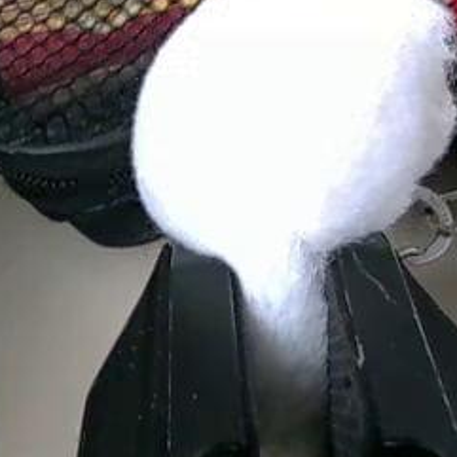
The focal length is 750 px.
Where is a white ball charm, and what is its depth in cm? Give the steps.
Pixel: (296, 122)
Edge pixels: (132, 140), (370, 234)
Size in pixels = sqrt((370 - 132)^2 + (234 - 140)^2) = 256 px
Physical size: about 2.8 cm
Distance from the camera = focal length * physical size / size in pixels = 750 * 2.8 / 256 = 8.2 cm
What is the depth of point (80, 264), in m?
0.204
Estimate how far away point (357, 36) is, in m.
0.081
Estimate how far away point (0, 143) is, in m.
0.160
